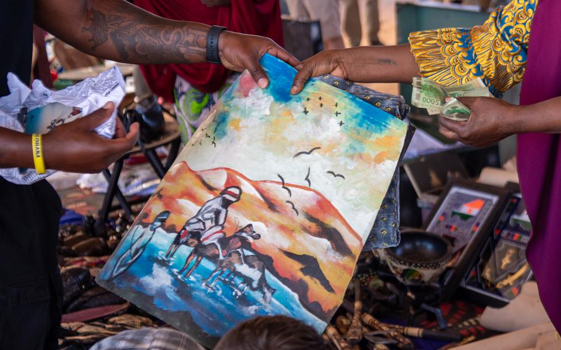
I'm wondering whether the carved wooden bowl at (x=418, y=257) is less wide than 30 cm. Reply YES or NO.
YES
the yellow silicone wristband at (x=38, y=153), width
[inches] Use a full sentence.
The width of the yellow silicone wristband at (x=38, y=153) is 0.5 in.
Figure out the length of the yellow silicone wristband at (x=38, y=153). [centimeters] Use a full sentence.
The true length of the yellow silicone wristband at (x=38, y=153), not its pixel size, is 5.5 cm.
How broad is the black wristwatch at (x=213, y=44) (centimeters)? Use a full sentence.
To grasp the black wristwatch at (x=213, y=44), the gripper must open about 2.0 cm.
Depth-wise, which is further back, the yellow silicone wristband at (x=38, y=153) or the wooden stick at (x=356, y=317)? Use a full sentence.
Seen from the camera, of the yellow silicone wristband at (x=38, y=153) and the wooden stick at (x=356, y=317) the further one is the wooden stick.
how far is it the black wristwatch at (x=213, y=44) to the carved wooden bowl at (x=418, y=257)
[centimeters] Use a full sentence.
Between the black wristwatch at (x=213, y=44) and the carved wooden bowl at (x=418, y=257), the distance is 88.7 cm.
